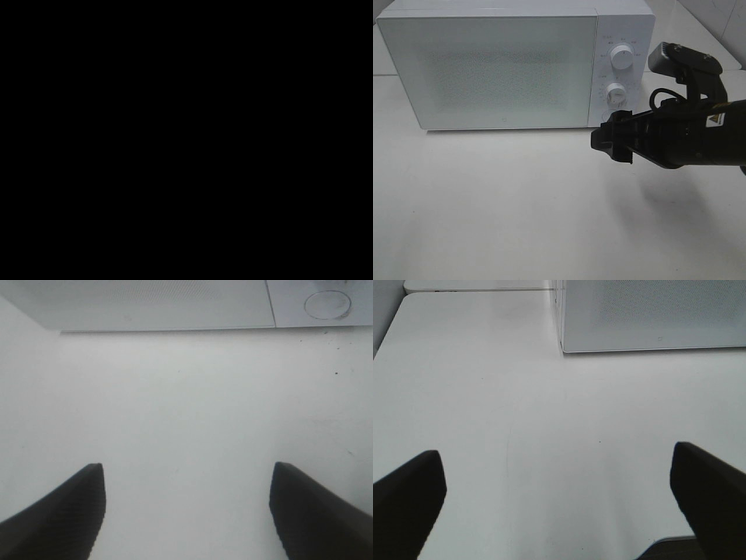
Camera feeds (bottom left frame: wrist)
1. Camera distance of the round button near <327, 305>?
About 10.0 inches.
2. Compute the depth of point <273, 509> in camera coordinates.
Depth: 4.7 inches.
3. how far between point <372, 331> and the round button near <327, 305>
Straight line: 2.5 inches.
4. What depth does the camera see point <137, 444> at?
12.9 inches from the camera.
5. I want the one farther from the camera, point <367, 295> or point <47, 368>.
Point <47, 368> is deeper.
6. Along the camera's viewing axis, how much farther is point <275, 352> than point <354, 428>?
Estimated 2.3 inches.
7. How far from the camera would you say point <372, 331> is?
I'd estimate 11.1 inches.
